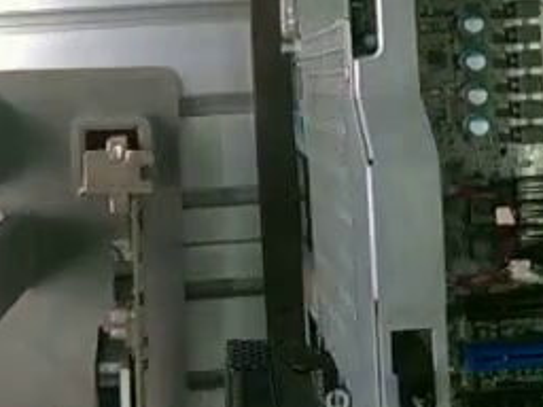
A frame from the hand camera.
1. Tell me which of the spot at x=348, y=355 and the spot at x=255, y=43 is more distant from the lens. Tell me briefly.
The spot at x=255, y=43 is more distant.
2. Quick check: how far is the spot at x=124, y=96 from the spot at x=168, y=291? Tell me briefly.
Straight line: 9 centimeters.
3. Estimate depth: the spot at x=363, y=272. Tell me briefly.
Maybe 21 centimeters.
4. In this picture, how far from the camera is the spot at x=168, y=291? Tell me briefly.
Maybe 36 centimeters.
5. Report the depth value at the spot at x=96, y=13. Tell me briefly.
It's 35 centimeters away.
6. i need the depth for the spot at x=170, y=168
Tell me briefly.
It's roughly 36 centimeters from the lens.
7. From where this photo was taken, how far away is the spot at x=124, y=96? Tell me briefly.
It's about 35 centimeters away.
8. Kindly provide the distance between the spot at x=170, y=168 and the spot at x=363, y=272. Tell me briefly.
Roughly 16 centimeters in a straight line.
